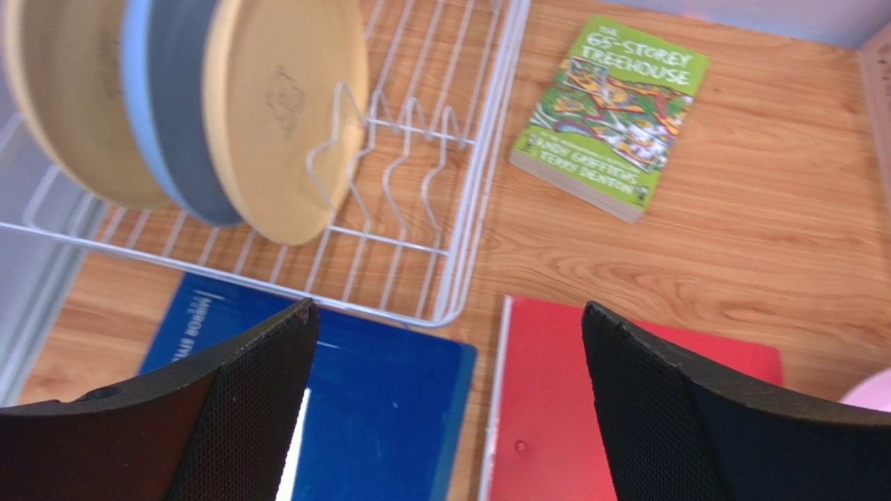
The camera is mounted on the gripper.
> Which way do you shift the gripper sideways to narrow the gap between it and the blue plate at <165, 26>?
left
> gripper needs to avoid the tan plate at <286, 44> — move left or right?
right
